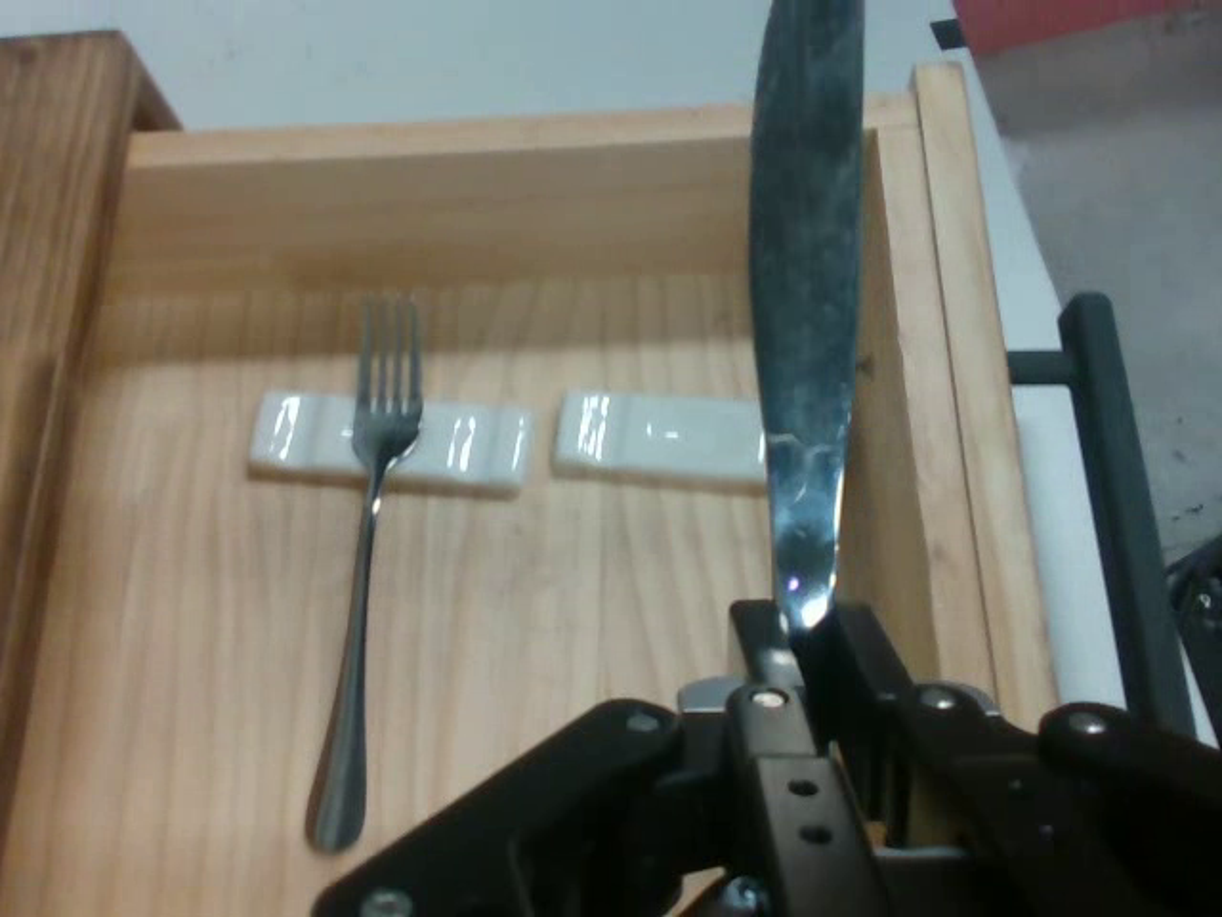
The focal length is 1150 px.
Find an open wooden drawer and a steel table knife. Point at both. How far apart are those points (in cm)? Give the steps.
Open wooden drawer: at (934, 384), depth: about 37.8 cm
Steel table knife: at (806, 287), depth: about 17.5 cm
Offset across the image: about 7.6 cm
Depth offset = 37.8 - 17.5 = 20.3 cm
Straight-line distance = sqrt(offset across the image^2 + depth offset^2) = sqrt(7.6^2 + 20.3^2) = 21.7 cm
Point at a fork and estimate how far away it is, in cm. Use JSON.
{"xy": [367, 574], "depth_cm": 46.3}
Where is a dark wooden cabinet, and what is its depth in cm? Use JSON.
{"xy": [50, 232], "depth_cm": 42.2}
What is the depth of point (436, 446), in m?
0.474
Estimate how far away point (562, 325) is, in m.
0.505
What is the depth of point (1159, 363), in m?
1.183
